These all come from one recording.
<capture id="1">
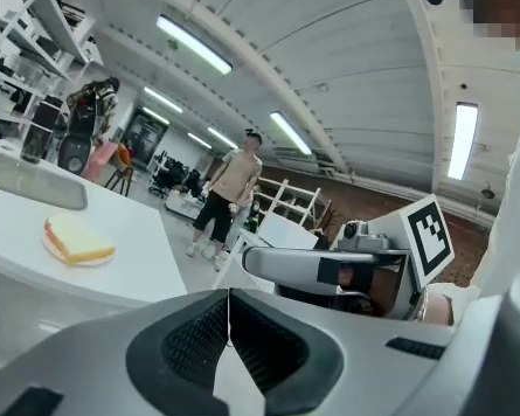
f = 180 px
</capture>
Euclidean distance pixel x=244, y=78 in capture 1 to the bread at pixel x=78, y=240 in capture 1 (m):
3.33
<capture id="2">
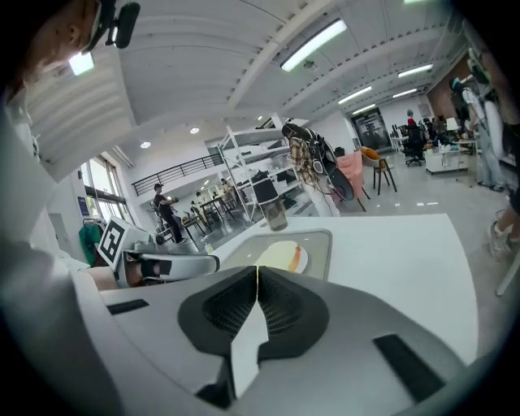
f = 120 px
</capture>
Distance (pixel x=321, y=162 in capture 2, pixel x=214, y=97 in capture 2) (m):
2.52
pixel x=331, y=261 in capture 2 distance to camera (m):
0.25
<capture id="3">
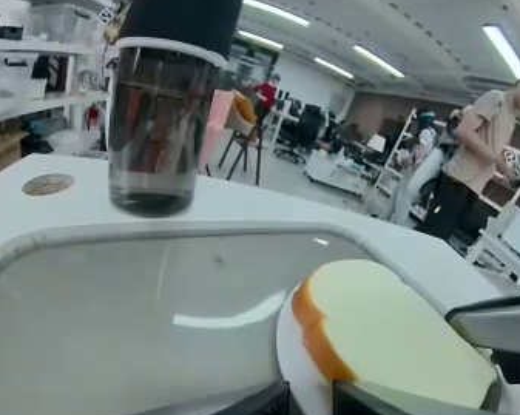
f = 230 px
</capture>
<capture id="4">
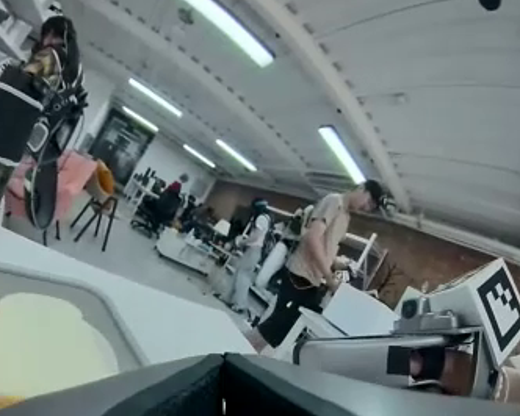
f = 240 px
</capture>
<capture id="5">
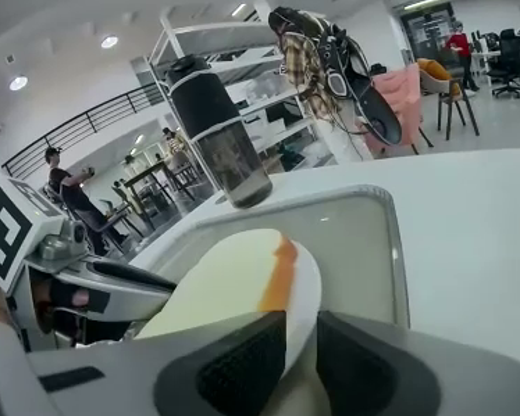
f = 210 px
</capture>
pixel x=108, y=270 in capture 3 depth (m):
0.15
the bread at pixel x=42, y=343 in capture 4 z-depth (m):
0.16
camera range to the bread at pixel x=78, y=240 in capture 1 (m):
0.22
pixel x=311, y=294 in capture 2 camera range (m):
0.06
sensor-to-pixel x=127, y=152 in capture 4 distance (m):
4.44
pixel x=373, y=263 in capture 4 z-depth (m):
3.64
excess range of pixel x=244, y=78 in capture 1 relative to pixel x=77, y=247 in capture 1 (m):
2.43
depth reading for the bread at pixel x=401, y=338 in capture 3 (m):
0.10
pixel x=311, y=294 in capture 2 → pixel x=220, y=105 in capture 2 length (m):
3.33
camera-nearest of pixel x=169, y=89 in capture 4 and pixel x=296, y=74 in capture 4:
pixel x=296, y=74 in capture 4
